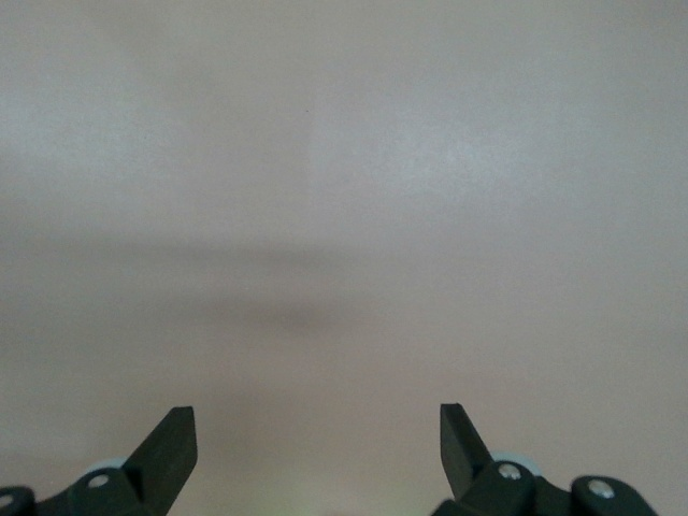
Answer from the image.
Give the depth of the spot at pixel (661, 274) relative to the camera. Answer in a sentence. From the look of it, the spot at pixel (661, 274) is 59.4cm from the camera.
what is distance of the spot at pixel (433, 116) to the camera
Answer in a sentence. The estimated depth of the spot at pixel (433, 116) from the camera is 58.4cm.
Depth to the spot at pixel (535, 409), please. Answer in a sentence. Seen from the camera, the spot at pixel (535, 409) lies at a depth of 63.5cm.
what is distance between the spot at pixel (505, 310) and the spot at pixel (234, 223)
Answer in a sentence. As the crow flies, the spot at pixel (505, 310) to the spot at pixel (234, 223) is 42.4cm.
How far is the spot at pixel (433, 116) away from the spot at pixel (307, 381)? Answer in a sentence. A string stretched from the spot at pixel (433, 116) to the spot at pixel (307, 381) would measure 43.8cm.
